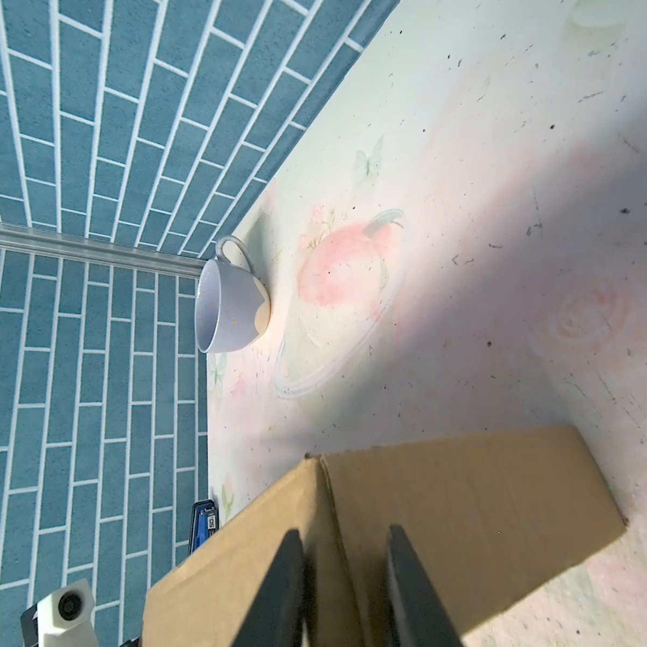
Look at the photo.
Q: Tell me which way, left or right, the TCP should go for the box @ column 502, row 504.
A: Right.
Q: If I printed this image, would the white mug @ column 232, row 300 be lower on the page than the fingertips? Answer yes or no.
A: No.
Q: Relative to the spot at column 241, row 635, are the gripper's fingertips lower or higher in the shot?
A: In the shot, the gripper's fingertips appear higher than the spot at column 241, row 635.
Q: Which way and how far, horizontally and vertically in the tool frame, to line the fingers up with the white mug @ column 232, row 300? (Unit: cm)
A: To line the gripper up with the white mug @ column 232, row 300 in its own frame, it should move 13.6 centimeters to the left and 8.2 centimeters down.
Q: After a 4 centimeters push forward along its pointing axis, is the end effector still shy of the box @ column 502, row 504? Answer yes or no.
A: No
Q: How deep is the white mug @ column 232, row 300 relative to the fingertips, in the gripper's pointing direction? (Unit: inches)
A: Close to 14.5 inches.
